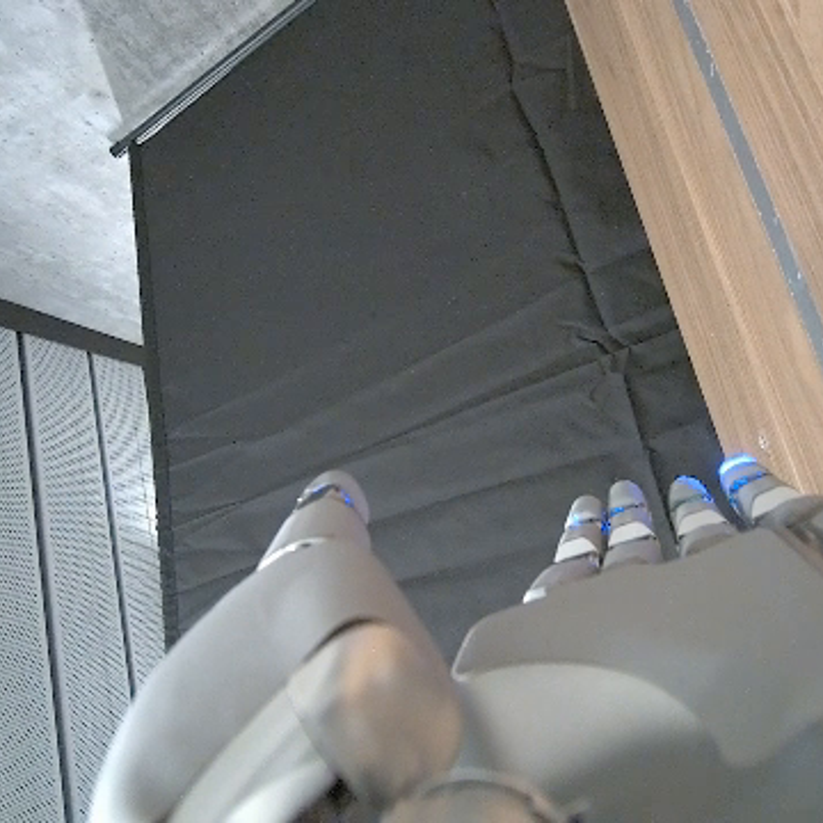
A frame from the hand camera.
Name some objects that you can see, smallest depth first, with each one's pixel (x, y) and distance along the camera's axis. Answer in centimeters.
1. black fabric curtain: [401, 245]; 76.3 cm
2. perforated white panel: [90, 657]; 138.1 cm
3. perforated white panel: [122, 394]; 171.1 cm

